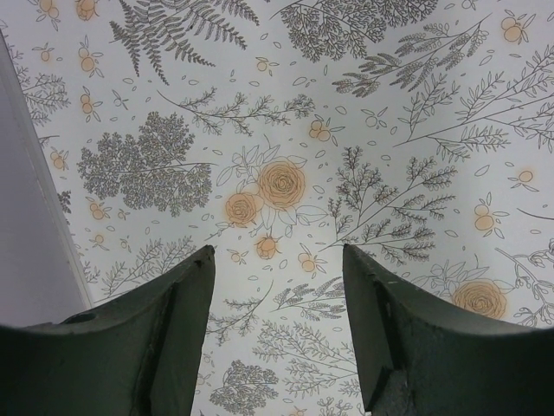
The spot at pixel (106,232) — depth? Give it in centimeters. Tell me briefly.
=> Roughly 31.8 centimeters from the viewpoint.
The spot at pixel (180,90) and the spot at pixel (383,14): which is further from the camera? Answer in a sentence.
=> The spot at pixel (180,90) lies farther out.
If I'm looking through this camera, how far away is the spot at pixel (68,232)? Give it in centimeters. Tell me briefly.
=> About 32.7 centimeters.
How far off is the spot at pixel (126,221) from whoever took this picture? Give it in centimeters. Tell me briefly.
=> About 31.2 centimeters.
